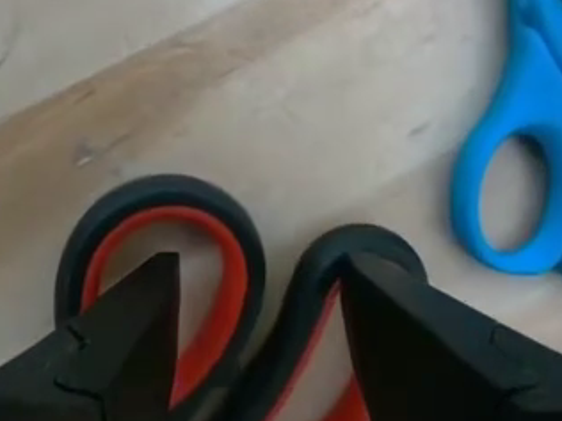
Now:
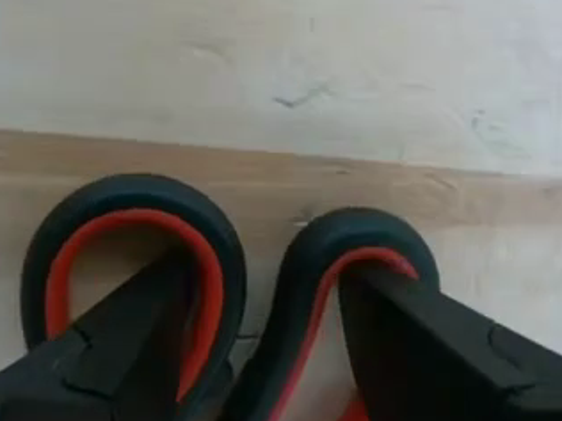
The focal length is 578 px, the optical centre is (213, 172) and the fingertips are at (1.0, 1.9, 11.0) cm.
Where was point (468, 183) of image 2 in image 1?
[215, 30]
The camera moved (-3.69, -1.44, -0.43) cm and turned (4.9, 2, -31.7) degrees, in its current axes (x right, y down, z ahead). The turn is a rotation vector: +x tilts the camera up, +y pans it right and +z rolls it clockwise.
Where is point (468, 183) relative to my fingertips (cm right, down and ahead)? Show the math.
Match in image 1: (215, 30)
Lens distortion: small
With the camera's turn undone = (215, 30) rotated by (-4.9, -2, 31.7) degrees = (256, 96)
Shift in x = 256 − 468 = -212 px
Pixels from centre = 256 − 213 = 43 px
Depth = (focal length × move right − pixels from centre × move ahead) / shift = (578 × (-3.69) − 43 × (-0.43)) / (-212) = (-2132.82 − (-18.49)) / (-212) = -2114.33 / (-212) = 10.0 cm
Right of the camera = (x − centre x) × depth / focal length = (468 − 213) × 10.0 / 578 = 4.4 cm
Down from the camera = (y − centre y) × depth / focal length = (183 − 172) × 10.0 / 578 = 0.2 cm
Offset = (right, down, depth) − fingertips = (4.4, 0.2, 10.0) − (1.0, 1.9, 11.0) = (3.4, -1.7, -1.0) cm
Would closing now pinch that exact spot? no
